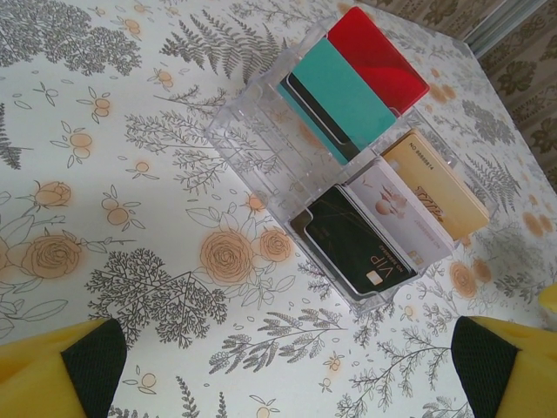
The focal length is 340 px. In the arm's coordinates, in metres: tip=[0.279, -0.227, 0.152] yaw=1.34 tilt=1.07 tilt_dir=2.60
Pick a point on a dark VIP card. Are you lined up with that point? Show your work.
Dark VIP card: pixel (351, 244)
Where the gripper would land if lowered vertically: (177, 374)
Error right in the image ~ 0.108 m
Error up in the image ~ 0.089 m
Image right, in the arm's axes = (cos(yaw), sin(yaw)) = (cos(1.34), sin(1.34)) = (0.229, 0.973)
Image up, in the arm's axes = (-sin(yaw), cos(yaw)) = (-0.973, 0.229)
Move = error right * image right + error up * image up = 0.108 * (0.229, 0.973) + 0.089 * (-0.973, 0.229) = (-0.062, 0.125) m
Goal = tip + move = (0.279, -0.227) + (-0.062, 0.125) = (0.217, -0.102) m
Length of the move = sqrt((-0.062)**2 + 0.125**2) = 0.140 m
Lined up (within 0.02 m)? 0.140 >= 0.02, so no
